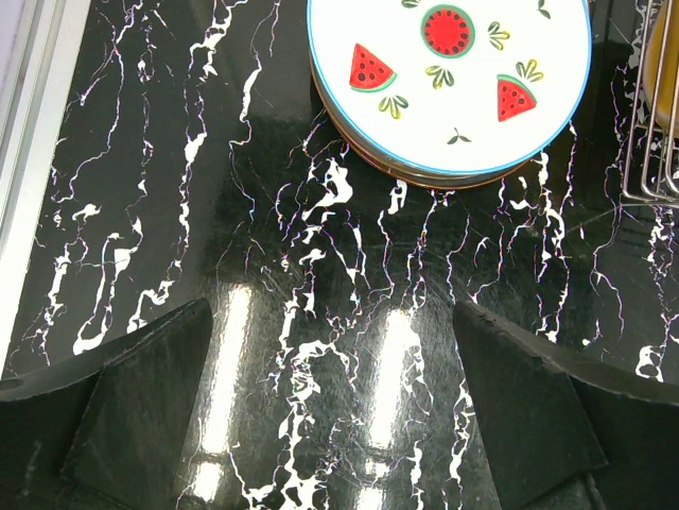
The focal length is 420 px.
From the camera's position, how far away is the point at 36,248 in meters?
0.335

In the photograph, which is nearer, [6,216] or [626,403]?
[626,403]

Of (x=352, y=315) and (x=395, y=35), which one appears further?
(x=352, y=315)

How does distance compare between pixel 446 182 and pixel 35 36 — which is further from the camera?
pixel 35 36

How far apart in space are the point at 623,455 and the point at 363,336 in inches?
11.24

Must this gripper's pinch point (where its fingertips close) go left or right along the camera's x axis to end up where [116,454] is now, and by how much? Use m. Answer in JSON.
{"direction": "left", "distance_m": 0.045}

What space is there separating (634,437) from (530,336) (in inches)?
1.93

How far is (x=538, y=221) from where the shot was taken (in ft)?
1.188

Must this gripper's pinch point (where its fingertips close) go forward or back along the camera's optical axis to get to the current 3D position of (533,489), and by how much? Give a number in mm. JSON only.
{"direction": "back", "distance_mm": 57}

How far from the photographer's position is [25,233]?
1.101 ft

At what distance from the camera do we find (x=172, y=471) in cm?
11.4

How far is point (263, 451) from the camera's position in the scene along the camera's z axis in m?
0.335

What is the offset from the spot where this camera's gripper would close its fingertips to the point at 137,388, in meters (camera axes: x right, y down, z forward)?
(-0.045, 0.010, -0.056)

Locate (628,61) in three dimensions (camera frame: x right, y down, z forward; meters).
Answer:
(0.265, -0.182, 0.378)

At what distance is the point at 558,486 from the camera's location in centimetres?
8.2

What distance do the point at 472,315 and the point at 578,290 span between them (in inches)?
11.11

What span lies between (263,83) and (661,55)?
32.0 centimetres

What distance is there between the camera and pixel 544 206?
14.30 inches

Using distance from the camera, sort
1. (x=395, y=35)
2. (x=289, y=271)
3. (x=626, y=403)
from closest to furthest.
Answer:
1. (x=626, y=403)
2. (x=395, y=35)
3. (x=289, y=271)

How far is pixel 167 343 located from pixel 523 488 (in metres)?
0.096

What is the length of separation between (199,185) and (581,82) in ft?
0.993

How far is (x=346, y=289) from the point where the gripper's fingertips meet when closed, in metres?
0.199

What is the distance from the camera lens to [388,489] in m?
0.340

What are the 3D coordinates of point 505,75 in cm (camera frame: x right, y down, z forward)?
(12.0, -13.4, 30.0)

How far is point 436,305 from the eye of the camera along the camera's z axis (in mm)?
352

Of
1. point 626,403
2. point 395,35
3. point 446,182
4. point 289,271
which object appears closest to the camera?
point 626,403

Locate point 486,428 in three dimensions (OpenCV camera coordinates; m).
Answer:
(0.043, 0.050, 0.121)
